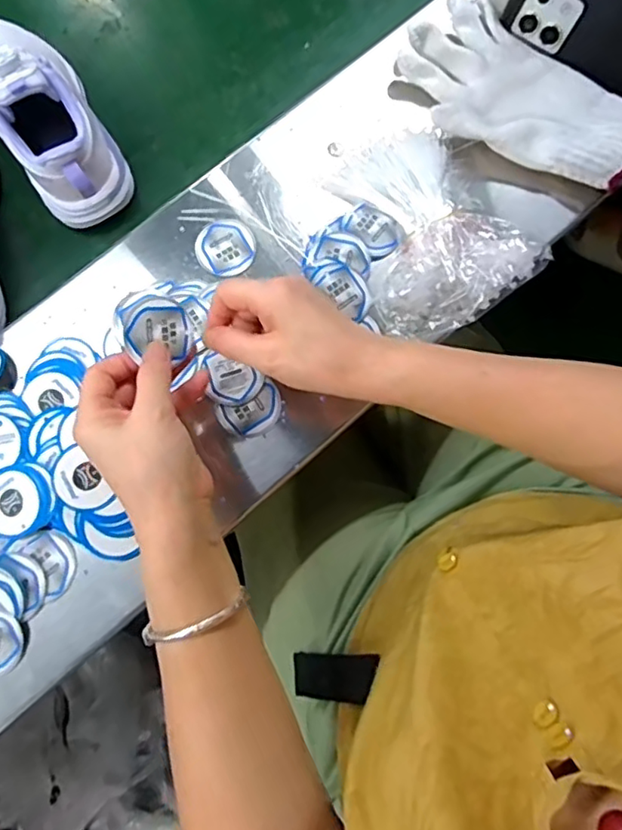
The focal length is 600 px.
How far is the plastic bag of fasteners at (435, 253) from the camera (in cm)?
46.8
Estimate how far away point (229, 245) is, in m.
0.489
